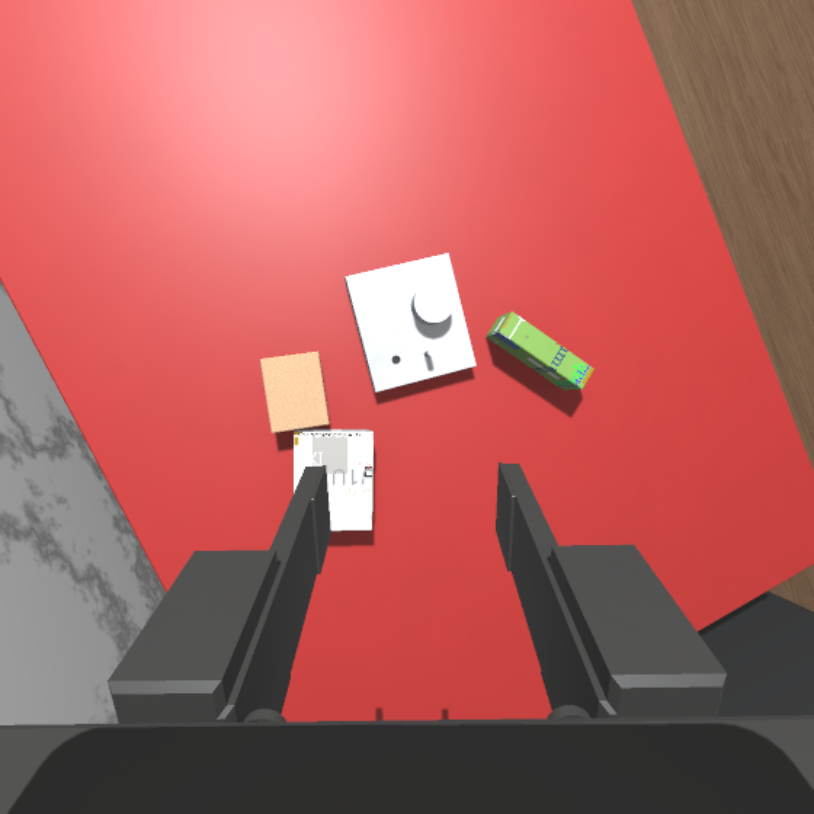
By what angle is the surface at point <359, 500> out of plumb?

90°

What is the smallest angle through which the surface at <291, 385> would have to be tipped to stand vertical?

90°

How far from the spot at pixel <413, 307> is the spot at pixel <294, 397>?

4.8in

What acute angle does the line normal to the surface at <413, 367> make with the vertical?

0°

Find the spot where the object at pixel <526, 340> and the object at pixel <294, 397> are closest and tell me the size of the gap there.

5.8in

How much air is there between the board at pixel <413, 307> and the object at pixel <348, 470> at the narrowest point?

1.3in

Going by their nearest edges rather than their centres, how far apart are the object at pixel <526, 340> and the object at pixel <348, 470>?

5.2in

